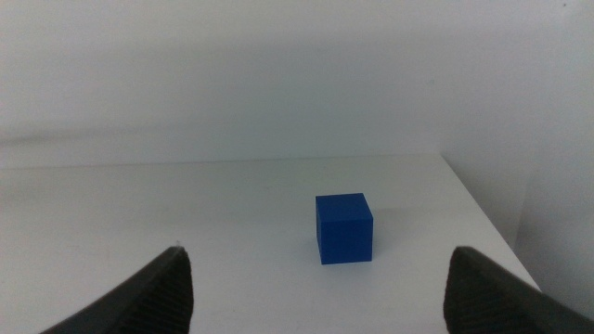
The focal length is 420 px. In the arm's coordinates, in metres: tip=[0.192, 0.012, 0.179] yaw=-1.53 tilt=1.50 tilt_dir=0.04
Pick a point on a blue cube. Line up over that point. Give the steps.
Blue cube: pixel (343, 227)
Spot straight below the gripper: below the image
Error right in the image ≈ 0.036 m
Error up in the image ≈ 0.240 m
Image right, in the arm's axes = (cos(yaw), sin(yaw)) = (cos(-1.53), sin(-1.53)) = (0.041, -0.999)
Image up, in the arm's axes = (-sin(yaw), cos(yaw)) = (0.999, 0.041)
Move = error right * image right + error up * image up = 0.036 * (0.041, -0.999) + 0.240 * (0.999, 0.041) = (0.241, -0.026) m
Target = tip + move = (0.192, 0.012) + (0.241, -0.026) = (0.433, -0.014) m
Length of the move = sqrt(0.241^2 + (-0.026)^2) = 0.242 m
Lined up before the move (within 0.02 m)? 0.242 >= 0.02, so no
